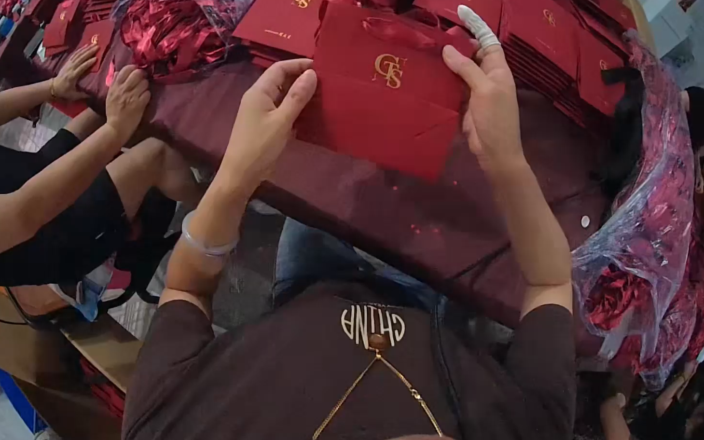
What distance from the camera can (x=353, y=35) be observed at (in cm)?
23.4

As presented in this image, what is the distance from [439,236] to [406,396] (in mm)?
244

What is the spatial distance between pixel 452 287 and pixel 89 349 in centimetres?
88.0

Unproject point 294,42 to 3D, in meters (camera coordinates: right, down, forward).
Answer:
(-0.068, -0.228, 0.327)

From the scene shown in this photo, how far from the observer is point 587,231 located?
0.408 meters

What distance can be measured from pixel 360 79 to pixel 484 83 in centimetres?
11.2

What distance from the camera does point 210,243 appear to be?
0.936 ft

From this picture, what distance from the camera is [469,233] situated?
394 millimetres

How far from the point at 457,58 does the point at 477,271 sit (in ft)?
0.987

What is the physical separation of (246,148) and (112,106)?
0.361 metres

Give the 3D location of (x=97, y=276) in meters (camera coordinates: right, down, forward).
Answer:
(-0.660, 0.165, 0.555)

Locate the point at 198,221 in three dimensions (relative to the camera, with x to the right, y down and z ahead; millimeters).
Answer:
(-153, 3, 269)

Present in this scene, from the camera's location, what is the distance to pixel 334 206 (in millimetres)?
405

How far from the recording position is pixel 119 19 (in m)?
0.350

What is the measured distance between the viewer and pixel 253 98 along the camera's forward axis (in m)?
0.232

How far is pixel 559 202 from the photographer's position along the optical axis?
0.416 metres

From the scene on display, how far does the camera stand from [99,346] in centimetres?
52.3
